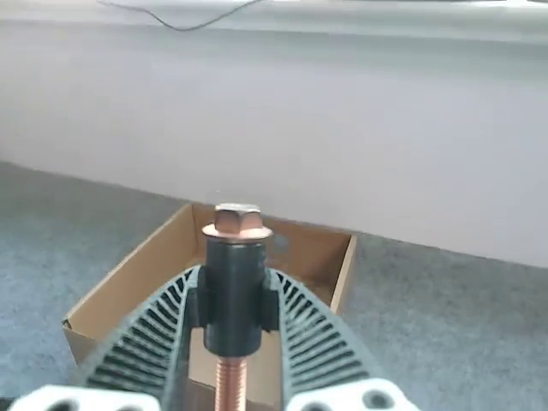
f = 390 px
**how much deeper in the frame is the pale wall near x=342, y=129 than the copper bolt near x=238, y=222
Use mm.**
316mm

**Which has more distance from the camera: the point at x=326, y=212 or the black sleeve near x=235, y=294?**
the point at x=326, y=212

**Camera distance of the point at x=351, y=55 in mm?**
393mm

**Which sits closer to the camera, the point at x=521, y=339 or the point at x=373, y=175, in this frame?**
the point at x=521, y=339

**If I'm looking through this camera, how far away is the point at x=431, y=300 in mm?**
387mm

